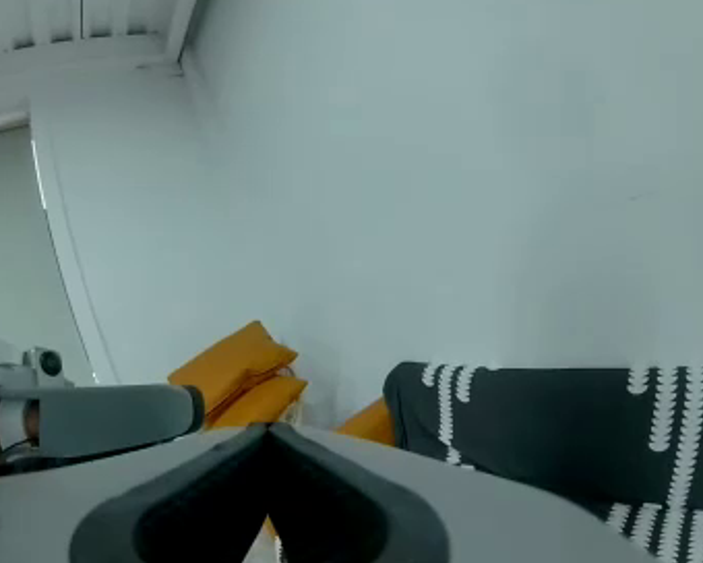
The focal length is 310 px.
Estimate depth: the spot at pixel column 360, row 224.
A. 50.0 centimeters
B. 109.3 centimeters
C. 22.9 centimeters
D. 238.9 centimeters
B.
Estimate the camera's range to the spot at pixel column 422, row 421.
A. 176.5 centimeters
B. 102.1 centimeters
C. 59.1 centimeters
B.
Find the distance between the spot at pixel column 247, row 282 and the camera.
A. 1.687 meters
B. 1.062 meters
A.
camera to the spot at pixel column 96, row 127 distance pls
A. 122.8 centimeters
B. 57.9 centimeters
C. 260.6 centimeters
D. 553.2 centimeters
A.
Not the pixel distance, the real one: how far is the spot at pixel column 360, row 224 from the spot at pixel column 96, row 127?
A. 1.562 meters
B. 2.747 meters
A.
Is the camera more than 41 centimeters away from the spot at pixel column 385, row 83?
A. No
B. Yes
B.
